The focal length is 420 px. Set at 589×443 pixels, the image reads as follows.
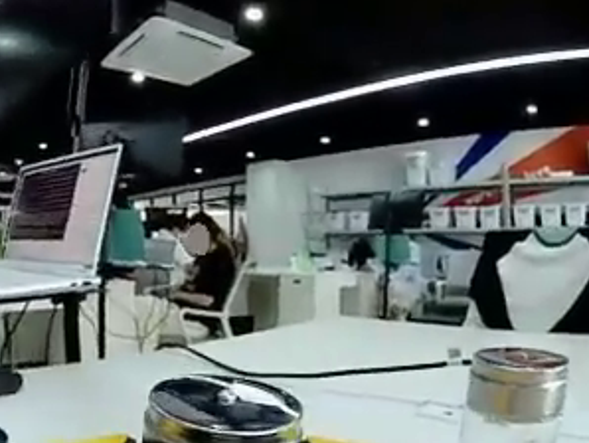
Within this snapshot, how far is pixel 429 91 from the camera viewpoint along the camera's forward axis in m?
4.79

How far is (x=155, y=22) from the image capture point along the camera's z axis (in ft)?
8.50

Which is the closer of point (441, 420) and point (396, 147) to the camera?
point (441, 420)

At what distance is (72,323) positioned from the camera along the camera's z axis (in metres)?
0.75

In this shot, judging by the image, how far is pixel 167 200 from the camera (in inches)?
216.20

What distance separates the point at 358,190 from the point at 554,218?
262.9cm

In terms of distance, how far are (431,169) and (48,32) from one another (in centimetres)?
528.6

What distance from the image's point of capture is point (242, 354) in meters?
0.67

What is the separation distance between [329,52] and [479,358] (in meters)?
4.17

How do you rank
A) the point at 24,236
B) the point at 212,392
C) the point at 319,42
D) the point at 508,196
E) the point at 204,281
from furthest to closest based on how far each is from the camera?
the point at 508,196, the point at 319,42, the point at 204,281, the point at 24,236, the point at 212,392

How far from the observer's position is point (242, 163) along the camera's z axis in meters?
5.82

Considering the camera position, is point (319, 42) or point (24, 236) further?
point (319, 42)

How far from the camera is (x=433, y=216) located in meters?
5.13

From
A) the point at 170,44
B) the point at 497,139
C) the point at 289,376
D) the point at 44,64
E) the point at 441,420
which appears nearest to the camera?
the point at 441,420

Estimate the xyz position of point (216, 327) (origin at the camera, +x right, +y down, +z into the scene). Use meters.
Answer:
(-0.466, 0.643, 2.449)

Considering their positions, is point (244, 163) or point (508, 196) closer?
point (508, 196)

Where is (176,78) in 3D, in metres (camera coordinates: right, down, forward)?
(-1.013, -1.309, 3.503)

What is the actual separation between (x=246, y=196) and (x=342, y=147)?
1.55m

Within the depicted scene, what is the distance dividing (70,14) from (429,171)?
525.1cm

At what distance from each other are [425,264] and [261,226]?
2.19m

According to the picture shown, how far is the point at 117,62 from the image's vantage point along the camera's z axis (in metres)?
3.10

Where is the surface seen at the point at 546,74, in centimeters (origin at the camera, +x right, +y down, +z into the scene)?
(290.6, -166.6, 388.3)

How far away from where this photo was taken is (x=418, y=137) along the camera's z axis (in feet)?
17.86
